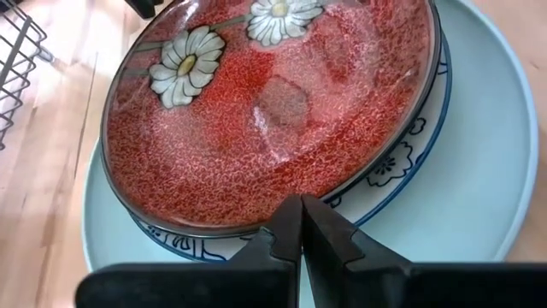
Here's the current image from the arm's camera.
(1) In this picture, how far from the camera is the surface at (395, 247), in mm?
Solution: 123
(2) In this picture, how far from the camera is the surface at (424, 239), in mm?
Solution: 120
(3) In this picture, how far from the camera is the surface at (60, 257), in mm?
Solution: 197
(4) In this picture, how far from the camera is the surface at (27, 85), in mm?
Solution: 331
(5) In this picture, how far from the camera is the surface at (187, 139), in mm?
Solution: 175
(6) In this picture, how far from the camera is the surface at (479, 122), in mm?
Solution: 128
